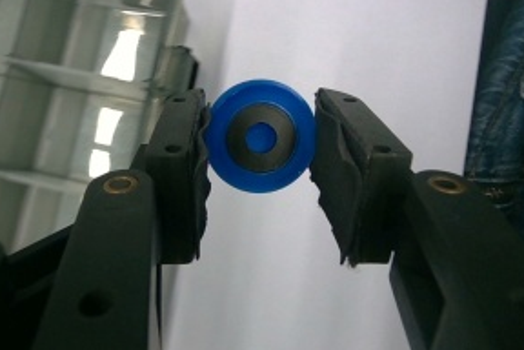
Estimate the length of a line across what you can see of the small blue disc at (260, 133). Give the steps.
Actual size ≈ 2.6 cm
Edges: (260, 81), (260, 192)
Apparent size = 192 − 81 = 111 px
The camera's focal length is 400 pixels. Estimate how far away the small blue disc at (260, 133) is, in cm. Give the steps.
Distance = focal length × actual size / apparent size = 400 × 2.6 / 111 = 9.4 cm
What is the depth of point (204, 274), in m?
0.19
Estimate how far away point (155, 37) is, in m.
0.21
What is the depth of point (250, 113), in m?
0.09
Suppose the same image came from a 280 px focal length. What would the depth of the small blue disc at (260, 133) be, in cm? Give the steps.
Distance = focal length × actual size / apparent size = 280 × 2.6 / 111 = 6.6 cm
